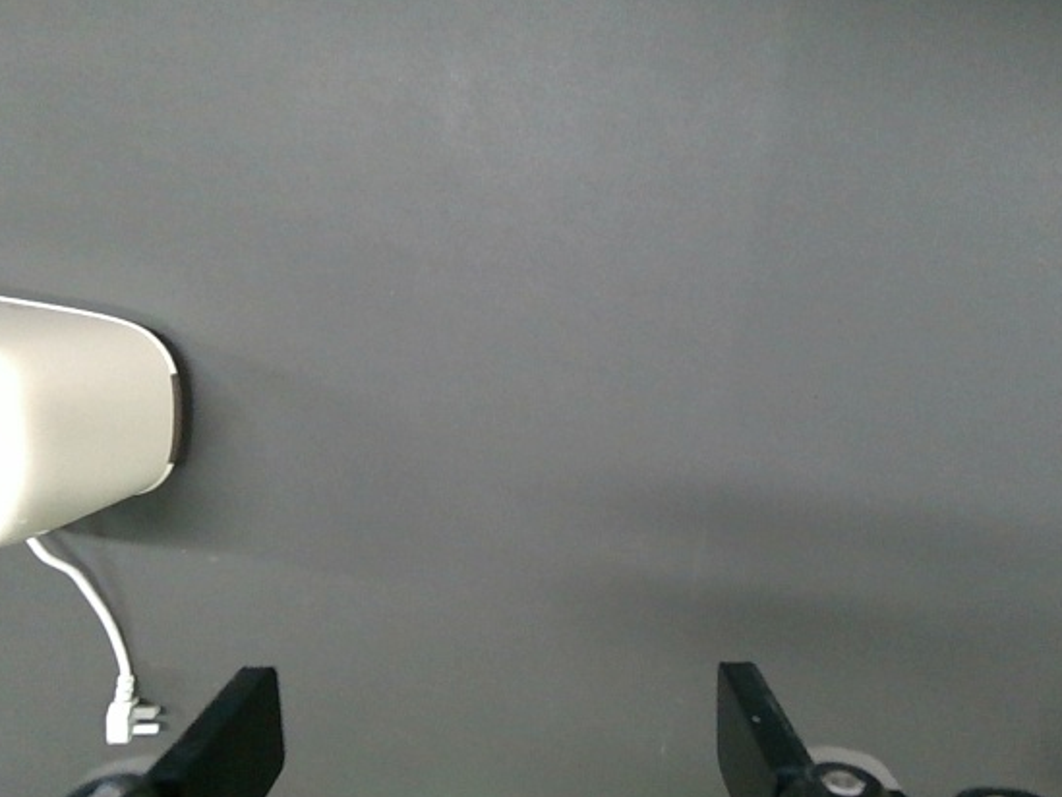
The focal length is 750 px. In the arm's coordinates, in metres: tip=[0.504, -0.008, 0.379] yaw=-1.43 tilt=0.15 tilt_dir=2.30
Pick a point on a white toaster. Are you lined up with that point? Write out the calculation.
White toaster: pixel (43, 442)
Spot straight below the gripper: (603, 424)
Offset right in the picture ≈ -0.319 m
Offset up in the picture ≈ 0.014 m (measured in the arm's xy plane; from this camera angle, the point appears below the landing spot)
Picture right, in the arm's axes = (cos(yaw), sin(yaw)) = (cos(-1.43), sin(-1.43)) = (0.140, -0.990)
Picture up, in the arm's axes = (-sin(yaw), cos(yaw)) = (0.990, 0.140)
Move = offset right * picture right + offset up * picture up = -0.319 * (0.140, -0.990) + 0.014 * (0.990, 0.140) = (-0.031, 0.318) m
Target = tip + move = (0.504, -0.008) + (-0.031, 0.318) = (0.473, 0.310) m
Distance to move = sqrt((-0.031)^2 + 0.318^2) = 0.320 m
Lined up (within 0.02 m)? 0.320 >= 0.02, so no
